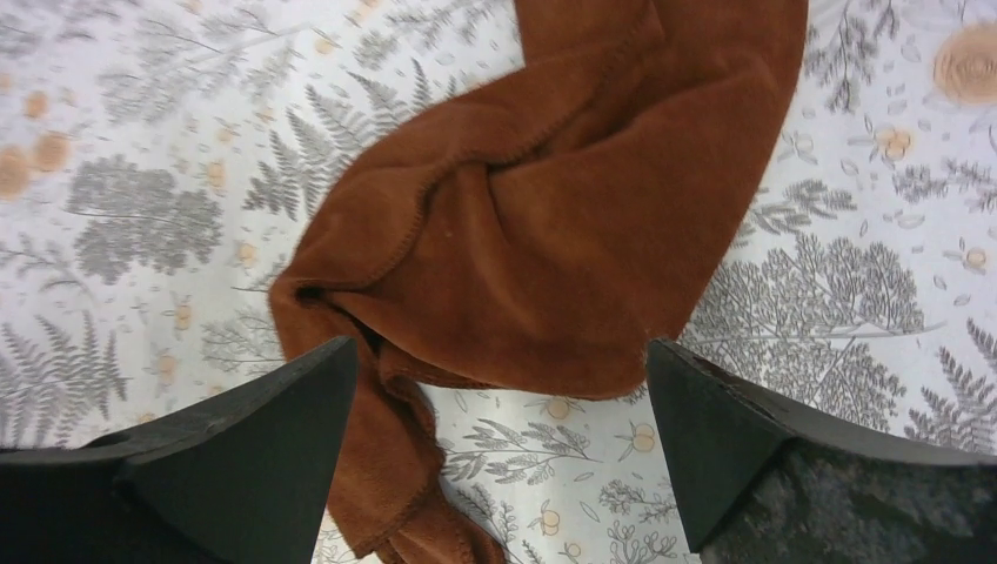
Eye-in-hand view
* **the brown cloth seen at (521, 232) left/right of gripper:** Right
* **remaining gripper advance to the brown cloth:** 11.4 cm
